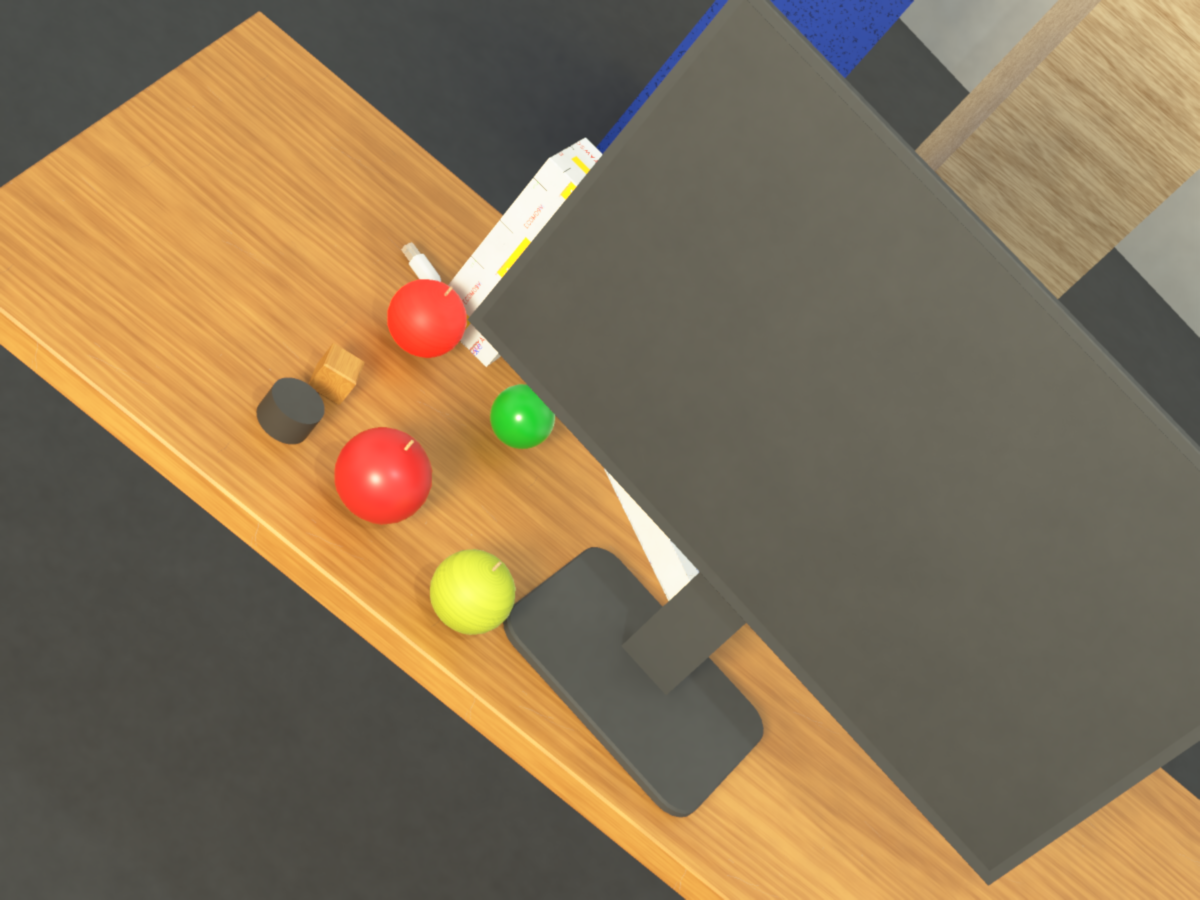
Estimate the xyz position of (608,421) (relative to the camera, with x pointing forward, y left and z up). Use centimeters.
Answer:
(155.6, -0.7, 2.2)

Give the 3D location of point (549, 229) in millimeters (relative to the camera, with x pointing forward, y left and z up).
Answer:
(1522, 39, 170)

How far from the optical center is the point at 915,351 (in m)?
1.403

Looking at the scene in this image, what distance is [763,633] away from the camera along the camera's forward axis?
5.093ft

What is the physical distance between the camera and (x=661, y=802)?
1.557 metres

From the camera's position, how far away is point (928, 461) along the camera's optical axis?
142.8cm

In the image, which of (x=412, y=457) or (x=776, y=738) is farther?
(x=776, y=738)

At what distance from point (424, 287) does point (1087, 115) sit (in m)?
2.025

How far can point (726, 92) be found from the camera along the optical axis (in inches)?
55.38

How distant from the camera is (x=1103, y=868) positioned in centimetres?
185.5

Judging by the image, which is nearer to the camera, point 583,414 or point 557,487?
point 583,414

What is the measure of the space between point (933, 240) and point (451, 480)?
492 millimetres

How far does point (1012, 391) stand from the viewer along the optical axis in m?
1.377

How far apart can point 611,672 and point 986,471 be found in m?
0.375

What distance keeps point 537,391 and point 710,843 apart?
386 millimetres

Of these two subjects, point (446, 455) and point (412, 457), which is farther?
point (446, 455)

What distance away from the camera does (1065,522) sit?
139.1 cm
